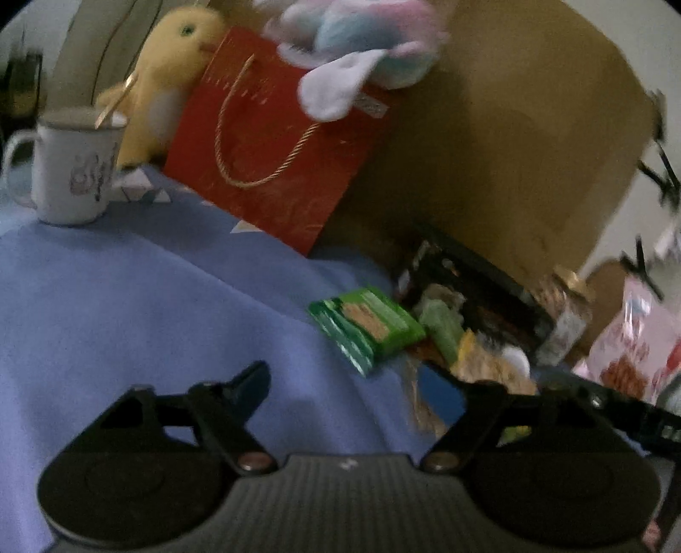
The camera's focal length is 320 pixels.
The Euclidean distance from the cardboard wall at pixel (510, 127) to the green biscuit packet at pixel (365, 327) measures 351 mm.
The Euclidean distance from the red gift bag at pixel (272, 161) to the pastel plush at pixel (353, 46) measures 138 mm.
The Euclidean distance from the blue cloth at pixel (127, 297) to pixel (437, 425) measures 221 mm.
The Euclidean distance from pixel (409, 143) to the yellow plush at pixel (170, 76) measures 310 mm.
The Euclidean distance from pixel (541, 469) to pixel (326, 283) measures 254 mm.
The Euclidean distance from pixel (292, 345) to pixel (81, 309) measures 139 mm.
